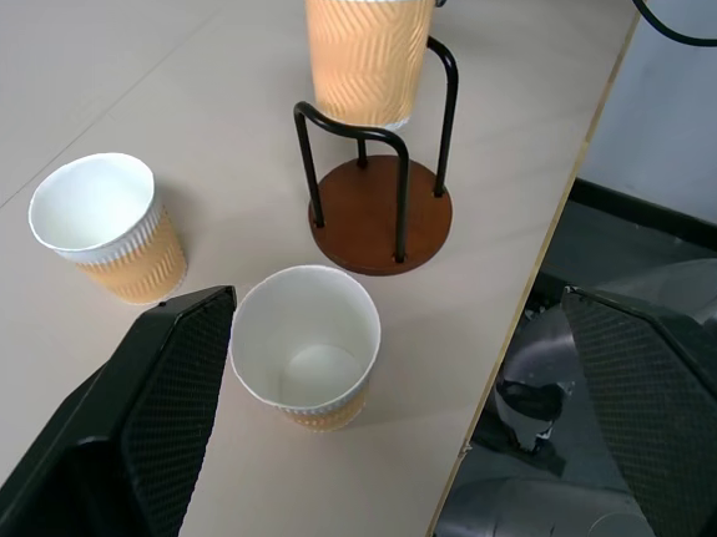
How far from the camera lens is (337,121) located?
0.837ft

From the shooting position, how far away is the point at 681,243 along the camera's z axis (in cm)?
106.0

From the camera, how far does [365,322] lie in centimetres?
25.0

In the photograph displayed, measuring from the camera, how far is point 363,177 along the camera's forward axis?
37.4 cm

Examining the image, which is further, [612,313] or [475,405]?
[475,405]

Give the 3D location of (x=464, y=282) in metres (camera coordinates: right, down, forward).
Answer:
(0.071, 0.009, 0.333)

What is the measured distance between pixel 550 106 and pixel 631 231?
0.82 meters

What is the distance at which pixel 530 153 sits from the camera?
0.38 meters

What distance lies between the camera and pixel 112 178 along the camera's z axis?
0.996 ft

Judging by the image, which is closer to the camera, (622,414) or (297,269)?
(622,414)

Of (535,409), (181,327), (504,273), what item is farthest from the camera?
(535,409)

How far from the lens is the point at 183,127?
42.0cm

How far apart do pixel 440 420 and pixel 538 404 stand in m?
0.48

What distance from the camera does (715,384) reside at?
0.07 metres

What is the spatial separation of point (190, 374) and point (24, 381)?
0.992 feet

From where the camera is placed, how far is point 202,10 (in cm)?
50.3

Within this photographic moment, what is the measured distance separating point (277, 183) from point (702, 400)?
13.56 inches

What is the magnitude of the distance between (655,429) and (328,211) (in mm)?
299

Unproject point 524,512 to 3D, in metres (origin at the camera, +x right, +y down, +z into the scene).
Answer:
(0.141, 0.209, 0.419)

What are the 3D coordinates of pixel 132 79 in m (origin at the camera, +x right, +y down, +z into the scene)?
(-0.215, -0.181, 0.457)

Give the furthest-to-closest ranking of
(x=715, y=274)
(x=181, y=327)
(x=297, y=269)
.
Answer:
(x=715, y=274) > (x=297, y=269) > (x=181, y=327)

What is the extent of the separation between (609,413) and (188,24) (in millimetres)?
537

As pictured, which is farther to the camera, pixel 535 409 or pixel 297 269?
pixel 535 409
